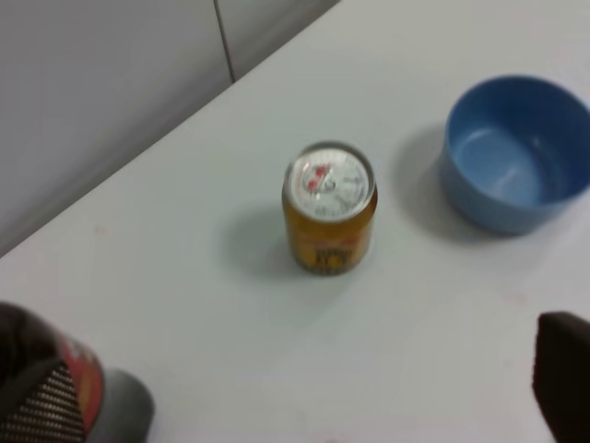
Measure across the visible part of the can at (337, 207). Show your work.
Physical size ≈ 6.0 cm
Edge pixels: (283, 207), (375, 207)
Apparent size = 375 - 283 = 92 px
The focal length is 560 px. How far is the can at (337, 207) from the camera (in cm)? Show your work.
Depth = focal length × physical size / apparent size = 560 × 6.0 / 92 = 36.5 cm
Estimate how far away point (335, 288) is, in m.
0.424
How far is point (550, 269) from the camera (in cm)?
42.2
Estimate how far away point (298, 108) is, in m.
0.502
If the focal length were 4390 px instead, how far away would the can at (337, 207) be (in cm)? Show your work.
Depth = focal length × physical size / apparent size = 4390 × 6.0 / 92 = 286.3 cm
